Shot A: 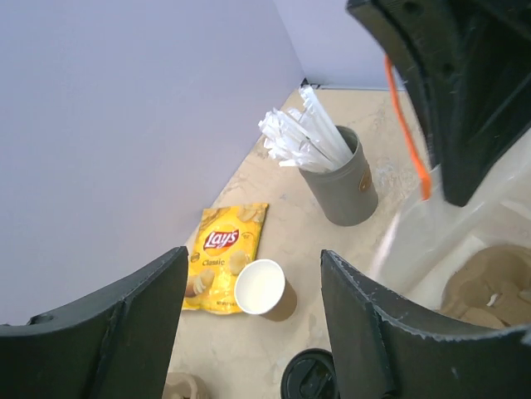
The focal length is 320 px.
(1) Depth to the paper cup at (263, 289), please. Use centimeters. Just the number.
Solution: 50.4
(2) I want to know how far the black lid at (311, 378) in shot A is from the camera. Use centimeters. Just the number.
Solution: 38.8
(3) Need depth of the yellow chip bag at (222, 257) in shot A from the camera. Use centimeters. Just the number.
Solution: 65.2
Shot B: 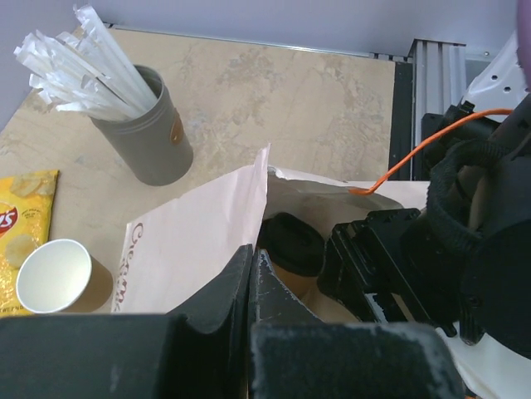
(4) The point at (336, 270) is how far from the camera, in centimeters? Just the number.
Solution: 24.8
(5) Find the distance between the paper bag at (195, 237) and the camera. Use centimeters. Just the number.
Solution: 18.5
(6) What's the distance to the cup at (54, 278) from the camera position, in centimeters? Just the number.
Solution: 41.2
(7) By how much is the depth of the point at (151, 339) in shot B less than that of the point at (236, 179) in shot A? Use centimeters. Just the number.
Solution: 77.8
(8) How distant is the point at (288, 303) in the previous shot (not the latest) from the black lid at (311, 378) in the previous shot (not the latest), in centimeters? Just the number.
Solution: 13.3
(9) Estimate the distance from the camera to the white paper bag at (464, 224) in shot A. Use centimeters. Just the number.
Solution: 19.6
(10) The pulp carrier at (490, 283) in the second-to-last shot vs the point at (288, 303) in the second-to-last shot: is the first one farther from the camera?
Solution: no
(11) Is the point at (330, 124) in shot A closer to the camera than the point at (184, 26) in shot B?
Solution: yes
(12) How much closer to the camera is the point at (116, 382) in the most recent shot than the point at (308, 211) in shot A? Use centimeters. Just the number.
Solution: 62.7
